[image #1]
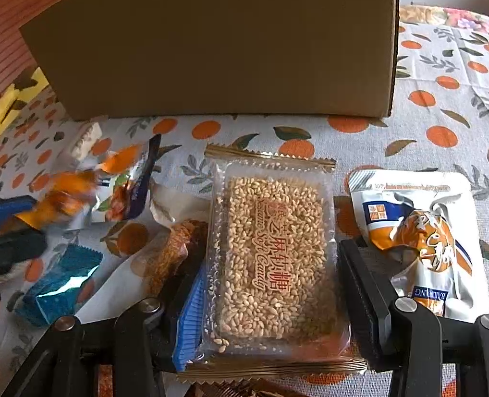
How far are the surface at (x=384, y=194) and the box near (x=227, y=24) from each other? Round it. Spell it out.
five inches
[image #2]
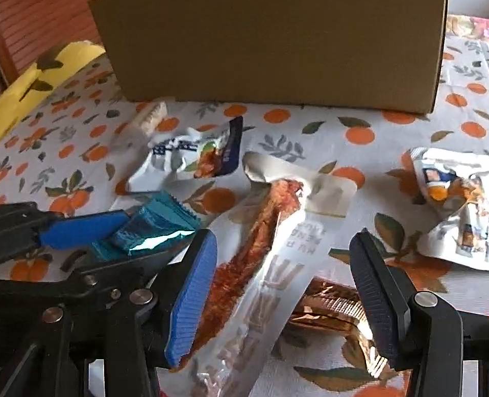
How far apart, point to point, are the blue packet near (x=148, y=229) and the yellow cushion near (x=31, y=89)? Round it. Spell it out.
twenty-seven inches
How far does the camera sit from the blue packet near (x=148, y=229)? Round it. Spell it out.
seven inches
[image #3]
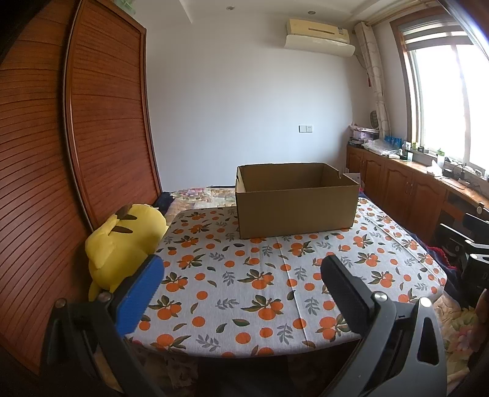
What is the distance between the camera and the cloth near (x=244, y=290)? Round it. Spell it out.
twelve inches
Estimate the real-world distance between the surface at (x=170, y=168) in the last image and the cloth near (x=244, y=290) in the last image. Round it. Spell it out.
eighty-six inches
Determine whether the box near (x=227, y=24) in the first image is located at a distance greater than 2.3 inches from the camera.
yes
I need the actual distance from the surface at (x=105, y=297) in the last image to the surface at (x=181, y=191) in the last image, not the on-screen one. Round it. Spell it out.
fifty-six inches
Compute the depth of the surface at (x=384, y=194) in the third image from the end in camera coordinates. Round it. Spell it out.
five inches
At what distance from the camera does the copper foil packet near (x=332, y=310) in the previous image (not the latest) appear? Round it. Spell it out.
five inches
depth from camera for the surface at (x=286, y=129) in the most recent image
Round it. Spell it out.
eighty inches
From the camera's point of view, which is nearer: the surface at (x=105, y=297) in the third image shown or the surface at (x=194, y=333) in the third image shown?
the surface at (x=105, y=297) in the third image shown
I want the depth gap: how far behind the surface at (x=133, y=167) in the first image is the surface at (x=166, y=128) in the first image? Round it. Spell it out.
two inches
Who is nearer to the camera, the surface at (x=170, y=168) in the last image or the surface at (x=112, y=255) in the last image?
the surface at (x=112, y=255) in the last image
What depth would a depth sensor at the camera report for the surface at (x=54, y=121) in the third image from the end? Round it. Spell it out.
twelve inches
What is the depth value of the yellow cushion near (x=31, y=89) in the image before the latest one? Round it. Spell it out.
twenty-three inches
